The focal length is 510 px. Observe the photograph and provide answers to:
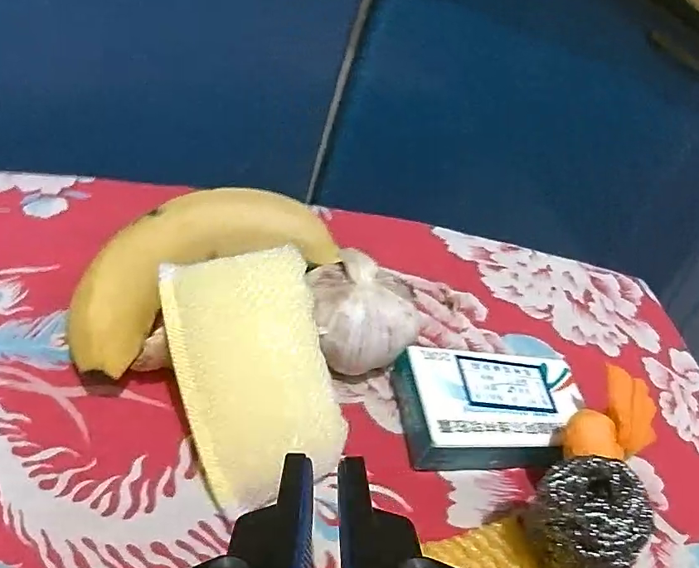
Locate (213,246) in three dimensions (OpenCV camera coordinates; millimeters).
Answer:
(-62, -18, 230)

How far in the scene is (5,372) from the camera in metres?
0.170

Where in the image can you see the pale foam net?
[249,366]

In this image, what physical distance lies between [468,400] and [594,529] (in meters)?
0.078

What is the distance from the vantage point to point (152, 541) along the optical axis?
14.2 cm

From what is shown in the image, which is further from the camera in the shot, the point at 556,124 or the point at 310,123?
the point at 556,124

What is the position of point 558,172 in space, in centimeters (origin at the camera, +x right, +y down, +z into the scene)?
(23.3, -12.9, 53.2)

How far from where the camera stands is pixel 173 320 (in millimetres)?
170

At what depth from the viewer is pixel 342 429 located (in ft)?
0.592

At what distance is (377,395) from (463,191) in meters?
0.349

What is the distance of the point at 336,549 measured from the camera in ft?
0.513

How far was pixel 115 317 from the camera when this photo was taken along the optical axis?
0.578 ft

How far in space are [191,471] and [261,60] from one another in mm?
314

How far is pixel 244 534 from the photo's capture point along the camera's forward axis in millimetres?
87

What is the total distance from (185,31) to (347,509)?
35.2cm

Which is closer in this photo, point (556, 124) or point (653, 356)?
point (653, 356)

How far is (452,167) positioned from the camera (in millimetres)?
491

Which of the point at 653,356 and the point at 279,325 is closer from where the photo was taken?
the point at 279,325
